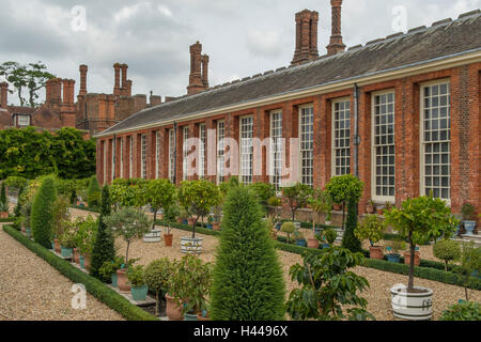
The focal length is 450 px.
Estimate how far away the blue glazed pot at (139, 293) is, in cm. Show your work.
Edge pixels: (130, 292), (147, 292)
Real size ≈ 32.0 cm
Size in pixels = 147 - 130 = 17 px
Depth = focal length · real size / size in pixels = 450 · 32.0 / 17 = 847.1 cm
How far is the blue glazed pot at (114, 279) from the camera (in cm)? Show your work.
Edge pixels: (114, 271), (114, 287)
Real size ≈ 32.4 cm
Size in pixels = 287 - 271 = 16 px
Depth = focal length · real size / size in pixels = 450 · 32.4 / 16 = 911.2 cm
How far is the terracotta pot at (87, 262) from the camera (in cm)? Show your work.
Edge pixels: (87, 254), (88, 270)
Real size ≈ 40.9 cm
Size in pixels = √((88 - 87)² + (270 - 254)²) = 16 px
Depth = focal length · real size / size in pixels = 450 · 40.9 / 16 = 1150.3 cm
